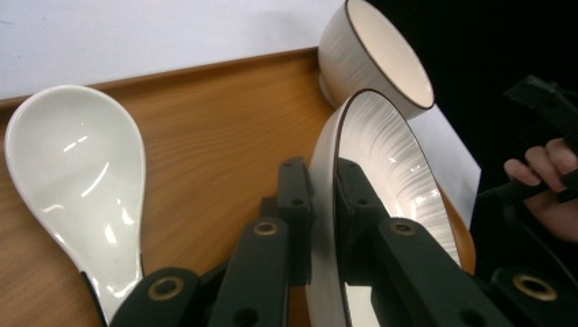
farther from viewpoint the point at (329, 101) vs the point at (187, 119) ... The point at (329, 101).
the point at (134, 162) camera distance ... 12 centimeters.
deeper object, the point at (236, 56) vs the point at (460, 237) ... The point at (460, 237).
camera-nearest of the point at (304, 225) and the point at (153, 100) ... The point at (304, 225).
the point at (236, 56) to the point at (134, 162) dist ... 13 centimeters.
